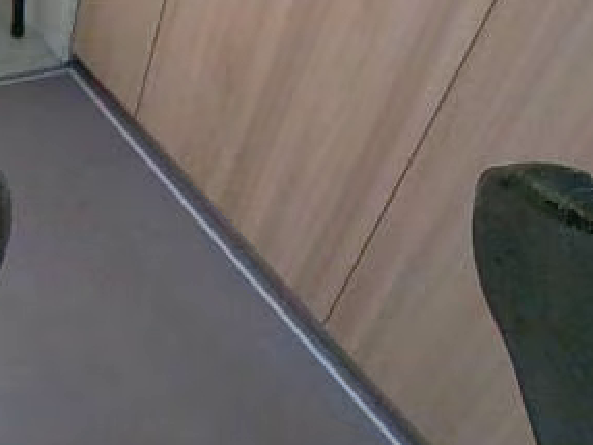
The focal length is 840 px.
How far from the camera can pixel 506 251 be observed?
0.336ft

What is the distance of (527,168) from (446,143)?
842mm

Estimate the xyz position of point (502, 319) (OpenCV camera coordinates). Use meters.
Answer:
(0.024, 0.011, 0.105)

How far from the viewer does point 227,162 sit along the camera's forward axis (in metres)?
1.189

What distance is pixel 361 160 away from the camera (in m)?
1.015

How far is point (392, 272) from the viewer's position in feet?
3.399

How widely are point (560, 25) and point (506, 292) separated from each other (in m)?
0.758

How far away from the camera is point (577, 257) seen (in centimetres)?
8.7

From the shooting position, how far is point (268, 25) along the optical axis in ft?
3.463

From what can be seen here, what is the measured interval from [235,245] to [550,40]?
1.903 ft

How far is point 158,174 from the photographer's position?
1305mm

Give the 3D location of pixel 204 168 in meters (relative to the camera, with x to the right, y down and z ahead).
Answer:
(-0.136, -0.079, 1.231)

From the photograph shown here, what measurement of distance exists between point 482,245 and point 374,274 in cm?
95.3

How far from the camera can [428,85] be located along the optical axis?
921 mm

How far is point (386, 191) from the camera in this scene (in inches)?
39.55

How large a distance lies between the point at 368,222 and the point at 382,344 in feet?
0.509

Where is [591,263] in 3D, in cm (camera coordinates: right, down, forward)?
(2.7, 0.3, 8.4)

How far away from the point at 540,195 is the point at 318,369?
1.088 m
